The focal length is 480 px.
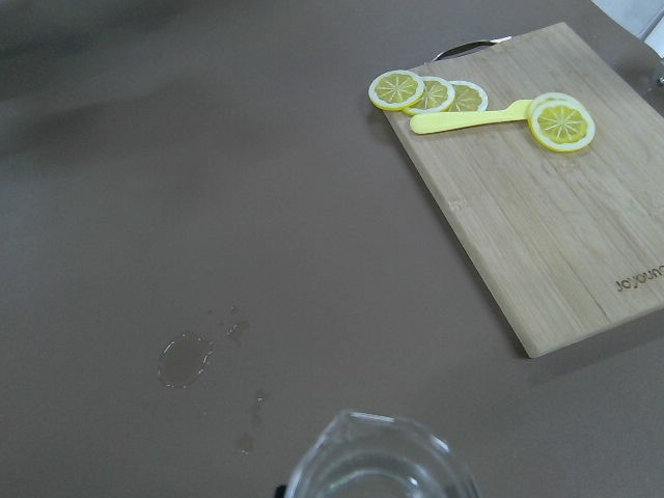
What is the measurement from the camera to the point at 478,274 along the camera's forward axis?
414 millimetres

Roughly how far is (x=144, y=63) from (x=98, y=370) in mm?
393

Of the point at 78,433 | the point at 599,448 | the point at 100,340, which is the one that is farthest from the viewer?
the point at 100,340

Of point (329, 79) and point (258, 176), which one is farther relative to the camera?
point (329, 79)

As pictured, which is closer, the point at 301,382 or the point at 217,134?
the point at 301,382

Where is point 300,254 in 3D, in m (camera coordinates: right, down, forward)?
(-0.030, 0.007, 0.438)

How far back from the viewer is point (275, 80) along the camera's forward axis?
566 millimetres

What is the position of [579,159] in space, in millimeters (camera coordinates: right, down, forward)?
(230, -82, 447)

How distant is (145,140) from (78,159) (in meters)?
0.075

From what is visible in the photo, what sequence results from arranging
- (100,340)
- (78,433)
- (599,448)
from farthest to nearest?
(100,340) → (78,433) → (599,448)

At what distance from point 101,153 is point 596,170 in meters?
0.504

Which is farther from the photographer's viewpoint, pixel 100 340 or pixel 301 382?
pixel 100 340

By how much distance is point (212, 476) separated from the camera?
347 mm

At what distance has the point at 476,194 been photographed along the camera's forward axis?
0.436 metres

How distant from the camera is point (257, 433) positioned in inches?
14.18

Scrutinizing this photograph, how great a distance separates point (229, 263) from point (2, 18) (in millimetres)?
565

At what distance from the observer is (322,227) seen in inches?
17.77

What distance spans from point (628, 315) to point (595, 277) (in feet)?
0.122

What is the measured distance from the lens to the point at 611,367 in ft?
1.193

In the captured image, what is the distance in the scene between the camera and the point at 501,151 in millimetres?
459

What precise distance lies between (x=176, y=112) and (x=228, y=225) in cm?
17.9

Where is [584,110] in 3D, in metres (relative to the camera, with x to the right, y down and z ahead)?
(0.243, -0.133, 0.463)

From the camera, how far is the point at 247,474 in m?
0.346
